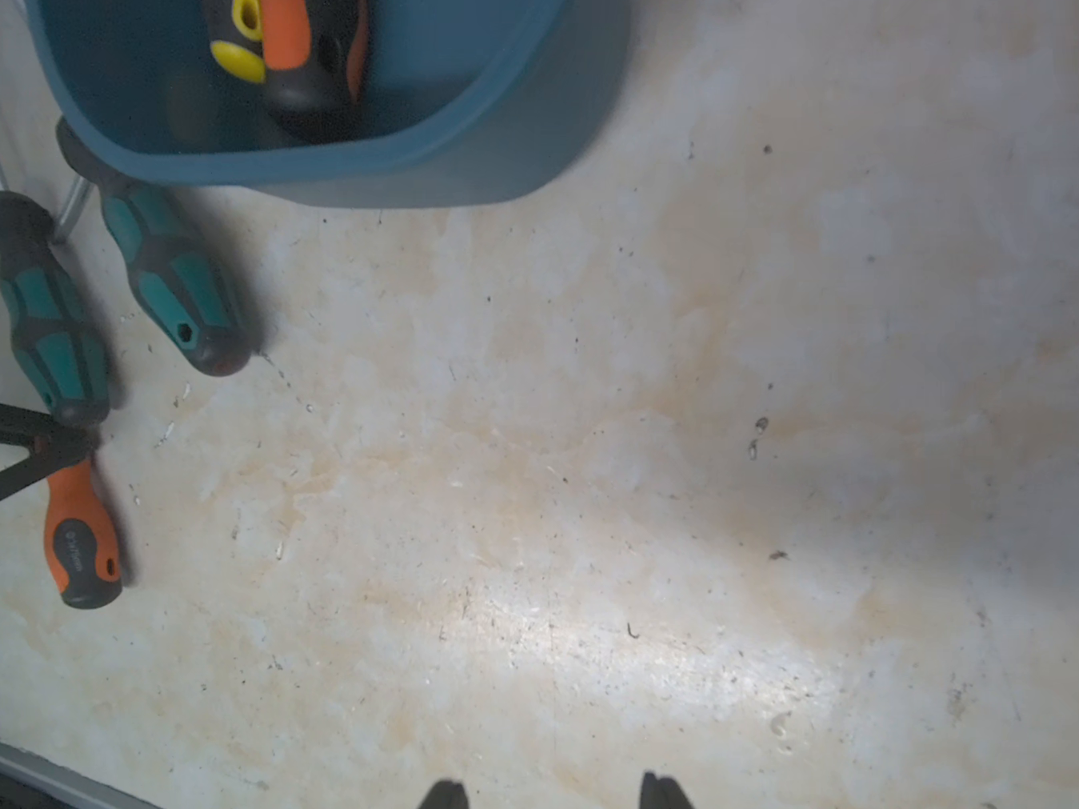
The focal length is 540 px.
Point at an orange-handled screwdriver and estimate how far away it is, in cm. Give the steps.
Position in the image: (78, 523)
Edges: (56, 472), (101, 605)
Size in the image = √((101 − 56)² + (605 − 472)²) = 140 px
Actual size ≈ 6.0 cm
Depth = focal length × actual size ÷ size in the image = 540 × 6.0 ÷ 140 = 23.1 cm
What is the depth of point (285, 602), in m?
0.23
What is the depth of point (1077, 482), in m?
0.13
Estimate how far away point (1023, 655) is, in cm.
14.1
